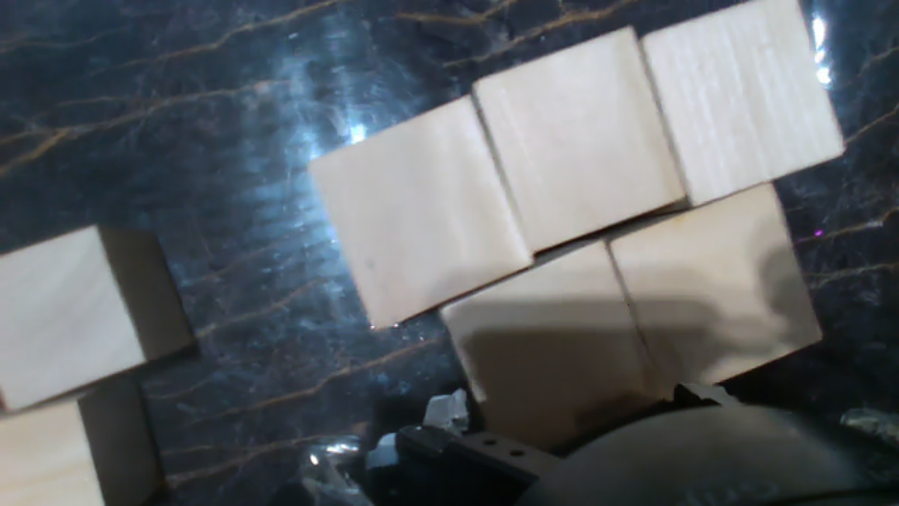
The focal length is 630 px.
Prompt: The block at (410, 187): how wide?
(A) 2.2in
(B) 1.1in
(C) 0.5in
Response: A

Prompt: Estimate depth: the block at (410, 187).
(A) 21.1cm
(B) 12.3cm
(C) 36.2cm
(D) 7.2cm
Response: A

